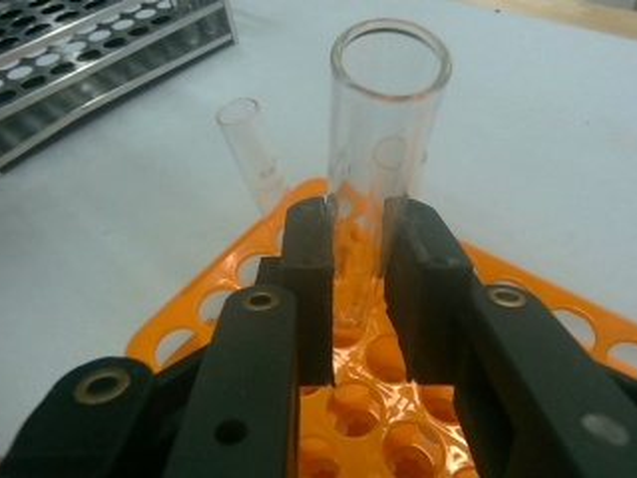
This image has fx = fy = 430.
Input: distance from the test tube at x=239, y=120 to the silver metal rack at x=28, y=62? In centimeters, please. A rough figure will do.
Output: It comes to 28 centimeters.
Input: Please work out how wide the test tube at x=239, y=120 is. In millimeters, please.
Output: Looks like 14 millimeters.
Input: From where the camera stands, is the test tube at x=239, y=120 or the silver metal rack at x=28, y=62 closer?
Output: The test tube, it seems.
